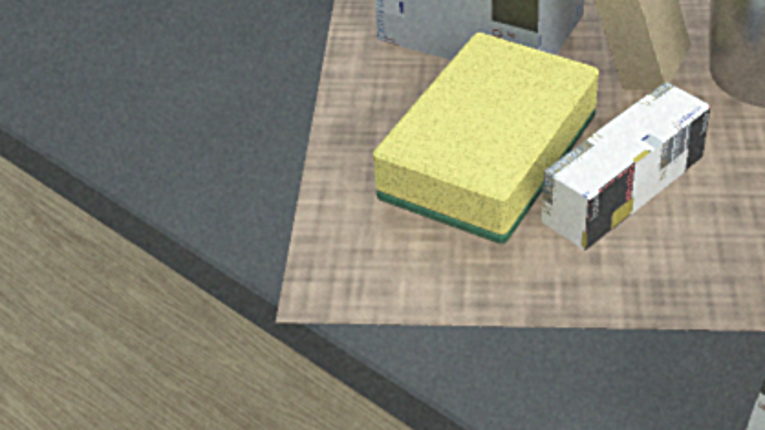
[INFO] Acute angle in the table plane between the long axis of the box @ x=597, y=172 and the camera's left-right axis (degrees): 43
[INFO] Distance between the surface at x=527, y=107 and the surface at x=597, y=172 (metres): 0.062
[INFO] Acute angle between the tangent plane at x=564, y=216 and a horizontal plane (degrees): 90
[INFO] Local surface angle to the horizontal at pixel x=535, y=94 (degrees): 0
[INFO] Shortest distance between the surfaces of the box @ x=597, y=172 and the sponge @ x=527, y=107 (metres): 0.009
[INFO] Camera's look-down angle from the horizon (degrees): 44
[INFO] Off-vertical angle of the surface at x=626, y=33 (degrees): 0
